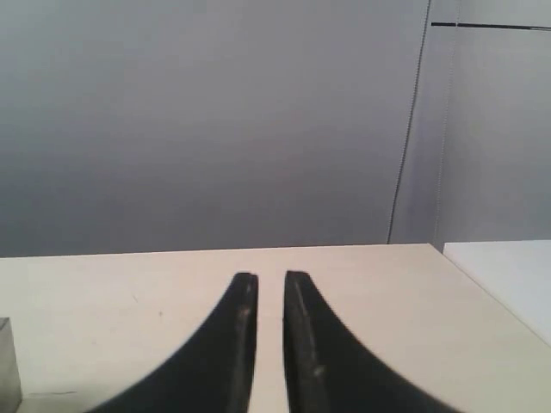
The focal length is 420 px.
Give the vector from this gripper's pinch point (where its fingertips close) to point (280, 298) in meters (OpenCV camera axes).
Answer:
(0.008, 0.112, 0.436)

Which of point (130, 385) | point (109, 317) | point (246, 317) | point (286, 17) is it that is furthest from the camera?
point (286, 17)

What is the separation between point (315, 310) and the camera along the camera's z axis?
0.306ft

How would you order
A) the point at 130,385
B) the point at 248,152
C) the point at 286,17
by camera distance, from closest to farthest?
the point at 130,385
the point at 286,17
the point at 248,152

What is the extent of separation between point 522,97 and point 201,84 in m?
0.691

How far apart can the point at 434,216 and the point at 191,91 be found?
625 mm

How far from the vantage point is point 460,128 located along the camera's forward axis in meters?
0.947

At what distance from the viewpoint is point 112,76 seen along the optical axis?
0.836 metres

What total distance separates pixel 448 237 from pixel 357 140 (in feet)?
1.126

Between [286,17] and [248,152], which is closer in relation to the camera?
[286,17]

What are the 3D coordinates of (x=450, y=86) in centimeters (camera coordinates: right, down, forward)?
(37.7, -22.0, 91.4)

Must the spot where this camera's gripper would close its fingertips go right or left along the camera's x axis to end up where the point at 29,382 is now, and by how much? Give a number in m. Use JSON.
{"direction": "left", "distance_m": 0.237}

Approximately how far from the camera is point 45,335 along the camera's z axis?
48.4 centimetres

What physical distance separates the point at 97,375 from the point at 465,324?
1.361 feet

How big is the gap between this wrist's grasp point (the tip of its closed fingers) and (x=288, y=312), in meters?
0.017

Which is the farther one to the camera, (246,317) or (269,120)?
(269,120)

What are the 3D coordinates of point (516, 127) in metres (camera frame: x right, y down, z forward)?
(0.539, -0.138, 0.957)

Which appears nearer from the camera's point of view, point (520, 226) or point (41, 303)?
point (41, 303)

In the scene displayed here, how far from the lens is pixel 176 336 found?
48.2 centimetres

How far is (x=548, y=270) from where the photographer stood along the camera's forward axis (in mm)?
644

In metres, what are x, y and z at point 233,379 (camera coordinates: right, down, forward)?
(-0.007, 0.030, 0.068)

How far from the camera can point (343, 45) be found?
863 mm

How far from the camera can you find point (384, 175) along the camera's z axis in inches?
37.95

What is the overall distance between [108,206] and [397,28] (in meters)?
0.708

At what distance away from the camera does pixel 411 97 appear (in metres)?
0.913

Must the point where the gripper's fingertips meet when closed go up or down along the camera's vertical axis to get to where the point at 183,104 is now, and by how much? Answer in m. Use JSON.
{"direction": "up", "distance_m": 0.206}

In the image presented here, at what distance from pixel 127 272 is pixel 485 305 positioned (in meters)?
0.491
